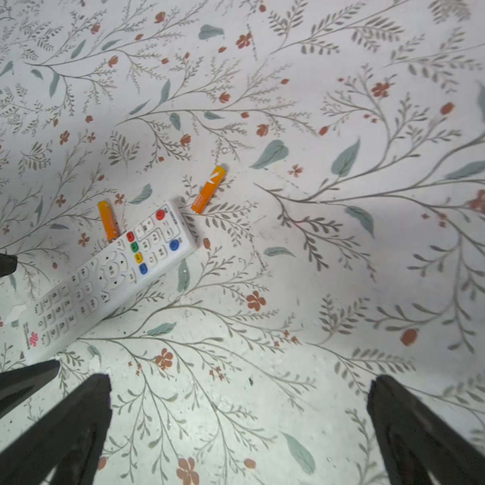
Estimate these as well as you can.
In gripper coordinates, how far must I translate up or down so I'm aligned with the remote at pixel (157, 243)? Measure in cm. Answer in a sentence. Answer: The up/down offset of the remote at pixel (157, 243) from the tool axis, in the gripper's own frame, is 2.2 cm down.
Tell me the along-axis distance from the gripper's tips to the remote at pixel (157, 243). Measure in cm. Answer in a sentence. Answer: Only counting the approach direction, the remote at pixel (157, 243) is forward of the fingertip plane by 14.2 cm.
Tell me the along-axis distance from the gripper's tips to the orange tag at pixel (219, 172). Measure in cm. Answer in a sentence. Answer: Only counting the approach direction, the orange tag at pixel (219, 172) is forward of the fingertip plane by 17.1 cm.
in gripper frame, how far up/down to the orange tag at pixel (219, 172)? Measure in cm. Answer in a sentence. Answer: For the arm to point straight at the orange tag at pixel (219, 172), its up/down shift in the gripper's frame is 2.6 cm up.
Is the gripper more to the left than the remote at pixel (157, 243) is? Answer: nope
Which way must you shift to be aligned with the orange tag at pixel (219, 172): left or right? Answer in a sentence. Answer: To center on the orange tag at pixel (219, 172), the arm must translate left.
